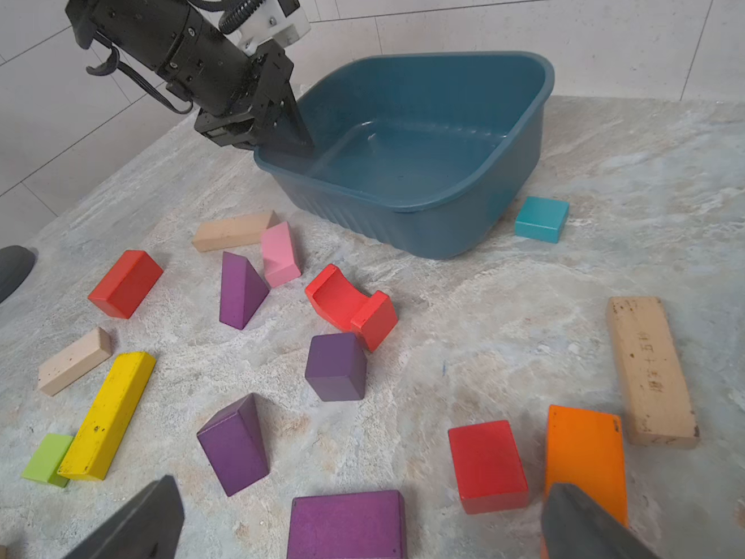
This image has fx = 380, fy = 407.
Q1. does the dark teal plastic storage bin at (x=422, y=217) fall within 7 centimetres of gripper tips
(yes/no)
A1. No.

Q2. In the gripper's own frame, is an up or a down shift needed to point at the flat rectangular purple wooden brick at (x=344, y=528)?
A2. down

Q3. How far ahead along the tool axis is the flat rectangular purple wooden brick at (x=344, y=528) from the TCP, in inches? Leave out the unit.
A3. 2

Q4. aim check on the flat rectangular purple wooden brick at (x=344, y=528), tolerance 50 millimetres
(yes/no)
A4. No.

